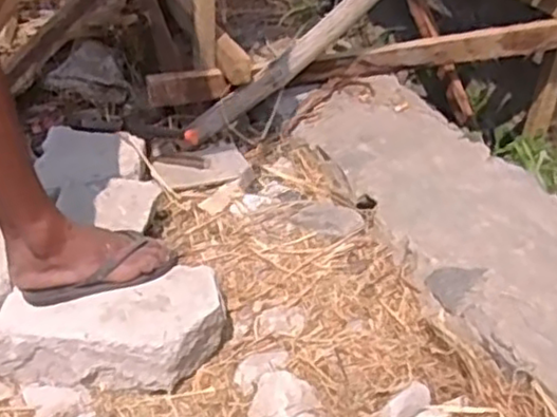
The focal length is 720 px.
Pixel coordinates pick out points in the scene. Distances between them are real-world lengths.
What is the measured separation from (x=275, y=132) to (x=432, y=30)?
1.389 m

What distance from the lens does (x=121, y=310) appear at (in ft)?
3.342

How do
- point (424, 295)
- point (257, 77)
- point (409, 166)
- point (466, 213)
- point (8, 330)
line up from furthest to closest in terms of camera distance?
point (257, 77), point (409, 166), point (466, 213), point (424, 295), point (8, 330)

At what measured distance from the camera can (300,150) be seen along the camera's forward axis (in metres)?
1.562

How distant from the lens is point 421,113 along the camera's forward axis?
1.677 metres

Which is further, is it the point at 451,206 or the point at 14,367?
the point at 451,206

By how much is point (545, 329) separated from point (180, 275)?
0.538 m

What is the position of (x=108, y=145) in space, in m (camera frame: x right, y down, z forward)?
(-0.348, -0.130, 1.465)

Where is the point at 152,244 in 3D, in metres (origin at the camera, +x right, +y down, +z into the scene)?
(-0.197, 0.056, 1.118)

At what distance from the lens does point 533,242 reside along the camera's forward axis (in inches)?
49.13

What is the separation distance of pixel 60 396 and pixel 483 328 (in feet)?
2.020

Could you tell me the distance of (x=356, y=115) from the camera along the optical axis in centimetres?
164.2

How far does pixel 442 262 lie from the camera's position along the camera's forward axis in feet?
3.913

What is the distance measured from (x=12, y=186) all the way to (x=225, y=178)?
0.589 meters

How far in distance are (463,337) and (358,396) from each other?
0.186 m

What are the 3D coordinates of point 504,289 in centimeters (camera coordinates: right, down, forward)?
(34.8, 12.6, 113.0)

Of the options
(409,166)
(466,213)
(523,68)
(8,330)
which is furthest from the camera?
(523,68)

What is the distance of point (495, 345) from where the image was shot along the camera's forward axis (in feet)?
3.385

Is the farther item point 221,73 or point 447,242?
point 221,73

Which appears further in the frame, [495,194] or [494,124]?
[494,124]

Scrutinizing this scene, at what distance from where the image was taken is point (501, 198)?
53.63 inches

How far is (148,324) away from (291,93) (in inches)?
33.50

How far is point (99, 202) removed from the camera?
1274 millimetres
